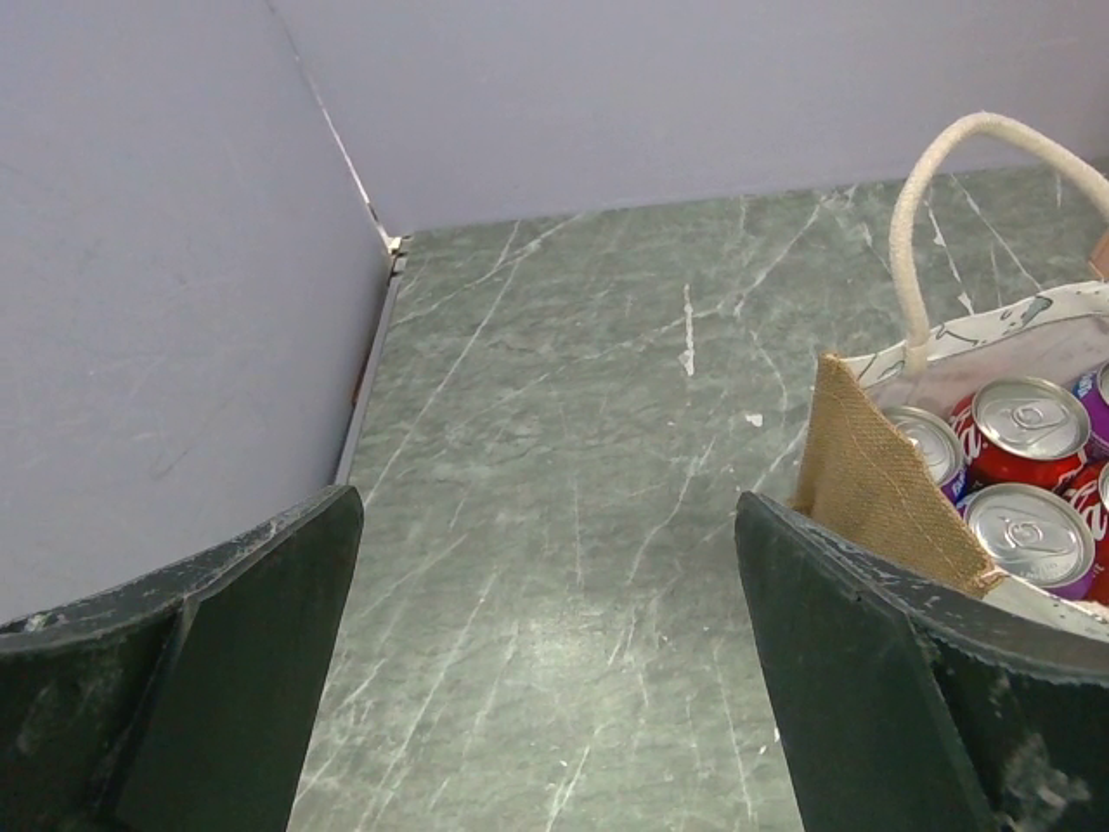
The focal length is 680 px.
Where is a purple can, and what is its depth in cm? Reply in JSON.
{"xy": [1087, 390], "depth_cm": 36.0}
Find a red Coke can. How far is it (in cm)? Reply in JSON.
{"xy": [1087, 493], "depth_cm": 32.8}
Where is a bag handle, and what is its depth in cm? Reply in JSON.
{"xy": [995, 125], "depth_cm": 30.7}
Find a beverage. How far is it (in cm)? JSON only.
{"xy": [1023, 429], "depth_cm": 34.7}
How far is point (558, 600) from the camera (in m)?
0.459
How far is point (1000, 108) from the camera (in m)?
0.583
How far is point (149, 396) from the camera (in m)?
0.388
